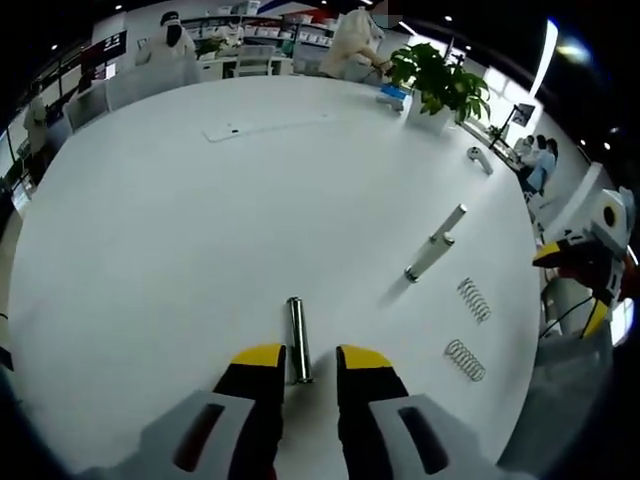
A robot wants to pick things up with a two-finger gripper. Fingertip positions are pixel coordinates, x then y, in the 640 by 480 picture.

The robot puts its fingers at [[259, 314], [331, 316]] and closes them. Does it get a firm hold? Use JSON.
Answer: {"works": true}

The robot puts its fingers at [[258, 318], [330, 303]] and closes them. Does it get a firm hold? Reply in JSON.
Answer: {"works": true}

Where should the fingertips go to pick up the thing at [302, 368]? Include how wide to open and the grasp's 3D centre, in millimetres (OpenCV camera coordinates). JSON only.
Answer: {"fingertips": [[274, 341], [322, 339]], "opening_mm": 32, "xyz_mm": [-10, 61, 132]}

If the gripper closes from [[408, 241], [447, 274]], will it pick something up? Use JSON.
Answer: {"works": true}

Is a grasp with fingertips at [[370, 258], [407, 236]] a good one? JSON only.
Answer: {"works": false, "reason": "misses"}

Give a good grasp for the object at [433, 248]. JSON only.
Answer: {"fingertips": [[414, 256], [440, 260]]}

